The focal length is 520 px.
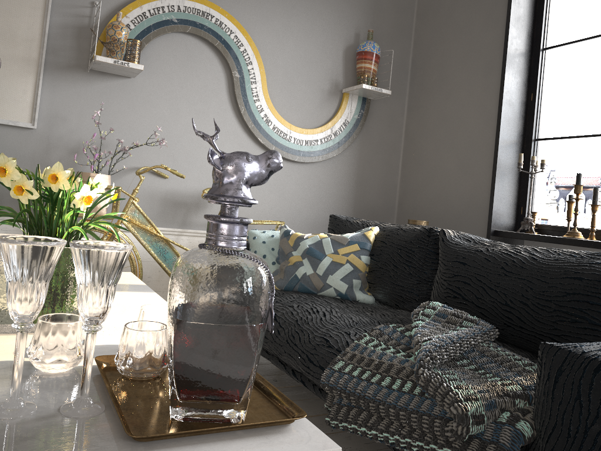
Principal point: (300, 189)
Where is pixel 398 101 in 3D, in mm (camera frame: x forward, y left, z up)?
(4115, -774, 703)

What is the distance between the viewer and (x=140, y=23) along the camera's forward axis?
10.2 feet

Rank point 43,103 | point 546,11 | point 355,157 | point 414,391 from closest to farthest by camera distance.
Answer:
point 414,391
point 43,103
point 546,11
point 355,157

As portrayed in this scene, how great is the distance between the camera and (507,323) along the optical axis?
1.75 metres

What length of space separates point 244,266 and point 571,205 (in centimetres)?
280

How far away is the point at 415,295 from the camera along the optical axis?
2.26m

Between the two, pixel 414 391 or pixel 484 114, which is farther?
pixel 484 114

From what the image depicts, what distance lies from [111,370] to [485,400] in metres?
0.80

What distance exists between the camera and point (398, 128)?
13.5 ft

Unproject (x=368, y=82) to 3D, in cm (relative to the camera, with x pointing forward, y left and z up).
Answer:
(377, -50, 78)

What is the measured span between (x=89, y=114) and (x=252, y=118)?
1017mm

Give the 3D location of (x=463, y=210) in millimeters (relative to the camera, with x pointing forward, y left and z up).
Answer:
(3504, -1103, -138)

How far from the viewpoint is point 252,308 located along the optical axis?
2.28 feet

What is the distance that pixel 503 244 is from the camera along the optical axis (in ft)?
6.57

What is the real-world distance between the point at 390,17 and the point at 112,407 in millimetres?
3843

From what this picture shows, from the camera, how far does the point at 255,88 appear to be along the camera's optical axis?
348cm

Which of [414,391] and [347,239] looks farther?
[347,239]

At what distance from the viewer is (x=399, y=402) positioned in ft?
4.32

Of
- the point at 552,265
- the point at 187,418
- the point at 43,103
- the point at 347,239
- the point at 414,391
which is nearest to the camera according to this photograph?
the point at 187,418

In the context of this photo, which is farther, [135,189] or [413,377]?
[135,189]

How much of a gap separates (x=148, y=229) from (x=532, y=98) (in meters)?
2.54

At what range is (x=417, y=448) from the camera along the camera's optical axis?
122cm

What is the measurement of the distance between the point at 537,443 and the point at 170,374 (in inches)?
32.9
